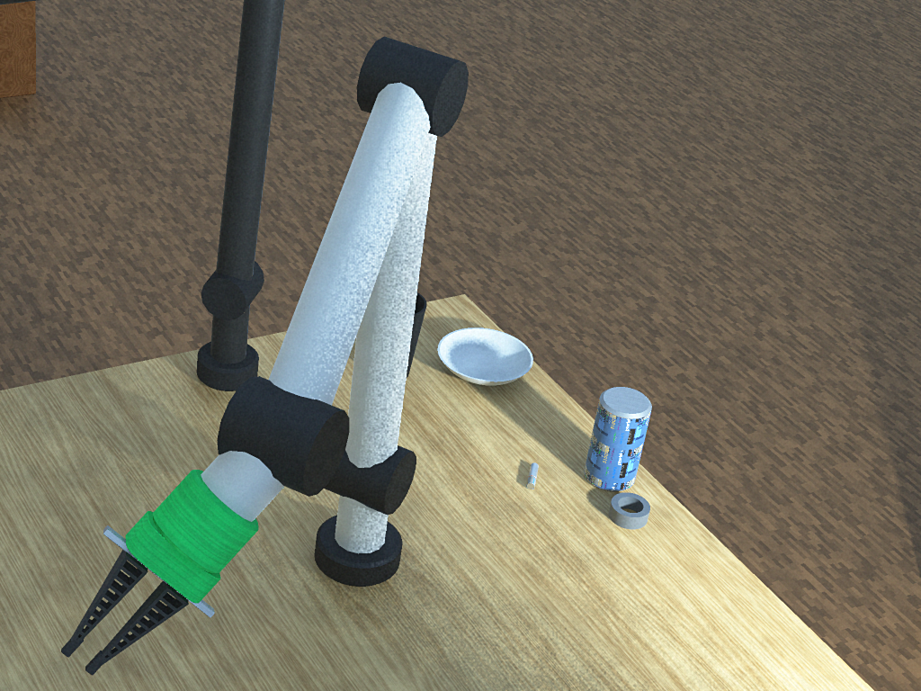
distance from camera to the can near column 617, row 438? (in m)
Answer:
2.10m
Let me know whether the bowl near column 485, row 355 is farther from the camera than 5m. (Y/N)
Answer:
N
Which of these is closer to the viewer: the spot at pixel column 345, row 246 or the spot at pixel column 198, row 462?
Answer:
the spot at pixel column 345, row 246
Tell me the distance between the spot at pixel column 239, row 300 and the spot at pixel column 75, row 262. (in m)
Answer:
2.10m
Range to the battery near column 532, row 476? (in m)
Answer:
2.14m
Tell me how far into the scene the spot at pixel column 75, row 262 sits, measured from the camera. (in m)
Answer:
4.14m
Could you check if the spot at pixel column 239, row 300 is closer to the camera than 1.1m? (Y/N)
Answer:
N
